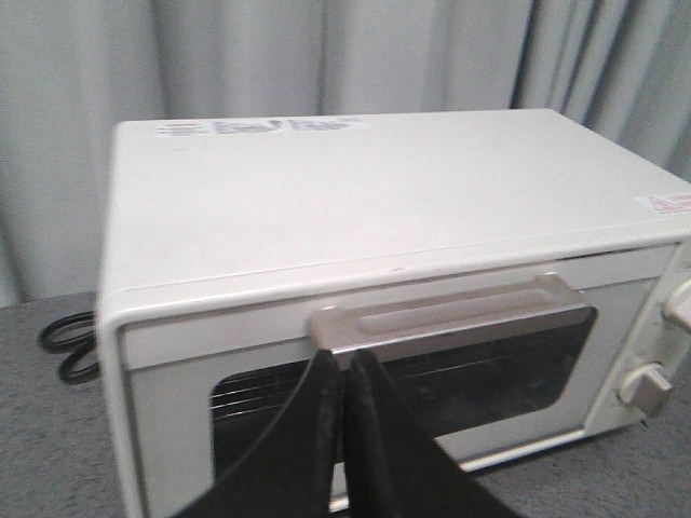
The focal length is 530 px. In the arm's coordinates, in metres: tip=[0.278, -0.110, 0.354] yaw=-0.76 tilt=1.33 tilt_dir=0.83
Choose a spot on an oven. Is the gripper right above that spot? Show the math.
Oven: pixel (500, 253)
Going straight down, the gripper lands at: (346, 505)
Gap right in the picture ≈ 0.075 m
Gap up in the picture ≈ 0.130 m
Picture right, in the arm's axes = (cos(yaw), sin(yaw)) = (cos(-0.76), sin(-0.76)) = (0.725, -0.689)
Picture up, in the arm's axes = (-sin(yaw), cos(yaw)) = (0.689, 0.725)
Move = gap right × picture right + gap up × picture up = 0.075 × (0.725, -0.689) + 0.130 × (0.689, 0.725) = (0.144, 0.043) m
Goal = tip + move = (0.278, -0.110) + (0.144, 0.043) = (0.422, -0.067) m
Distance to move = √(0.144² + 0.043²) = 0.150 m
Lined up (within 0.02 m)? 0.150 ≥ 0.02, so no
